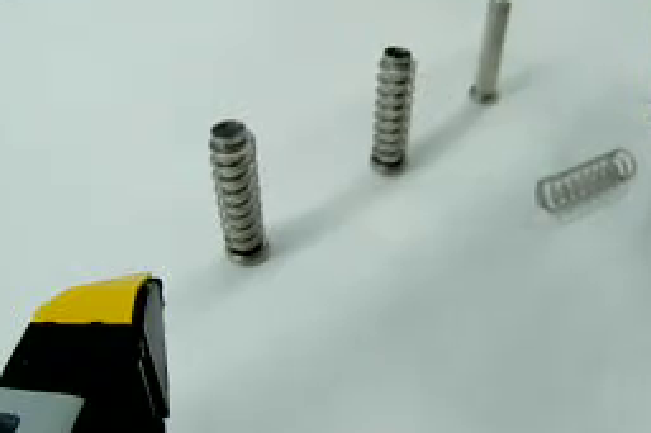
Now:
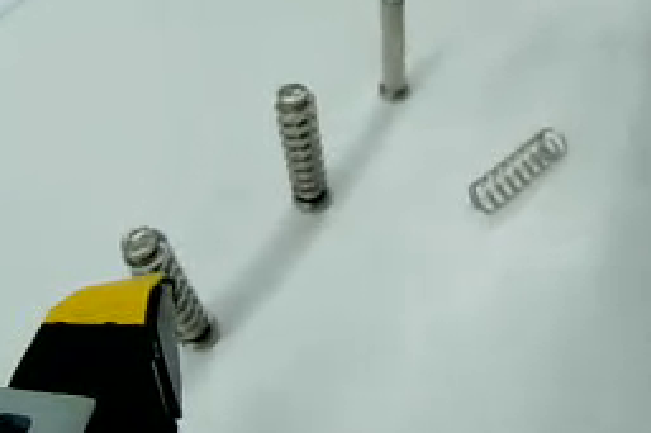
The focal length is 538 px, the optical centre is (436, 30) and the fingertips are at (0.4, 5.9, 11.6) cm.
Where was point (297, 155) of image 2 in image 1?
[387, 115]
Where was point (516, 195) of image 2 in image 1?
[580, 202]
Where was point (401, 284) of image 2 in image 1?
[458, 254]
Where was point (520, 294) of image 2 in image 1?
[568, 287]
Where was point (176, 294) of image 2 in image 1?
[245, 197]
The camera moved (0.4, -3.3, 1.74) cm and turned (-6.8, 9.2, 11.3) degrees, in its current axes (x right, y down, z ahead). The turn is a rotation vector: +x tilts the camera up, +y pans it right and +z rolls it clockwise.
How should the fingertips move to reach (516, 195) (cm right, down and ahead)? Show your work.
In image 1: (580, 202)
Lens distortion: large, but it has little effect on this depth
With the camera's turn undone = (580, 202) rotated by (6.8, -9.2, -11.3) degrees = (511, 109)
Parallax in y = 109 - 195 = -86 px
Pixels from centre = 109 - 30 = 79 px
Depth = (focal length * move down - pixels from centre * move ahead) / parallax = (538 * (-3.3) - 79 * 1.74) / (-86) = (-1775.4 - 137.46) / (-86) = -1912.86 / (-86) = 22.2 cm
Right of the camera ≈ 3.5 cm
Down from the camera ≈ 7.1 cm
From the fingertips = (right, down, depth) - fingertips = (3.5, 7.1, 22.2) - (0.4, 5.9, 11.6) = (3.1, 1.2, 10.6) cm
Would closing now pinch that exact spot? no
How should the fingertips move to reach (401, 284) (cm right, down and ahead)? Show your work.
In image 1: (458, 254)
Lens distortion: too large to triangulate
Depth by eye ≈ 18.8 cm
Right of the camera ≈ -1.3 cm
Down from the camera ≈ 9.7 cm
From the fingertips = (right, down, depth) - fingertips = (-1.3, 9.7, 18.8) - (0.4, 5.9, 11.6) = (-1.7, 3.8, 7.2) cm
Would closing now pinch that exact spot? no
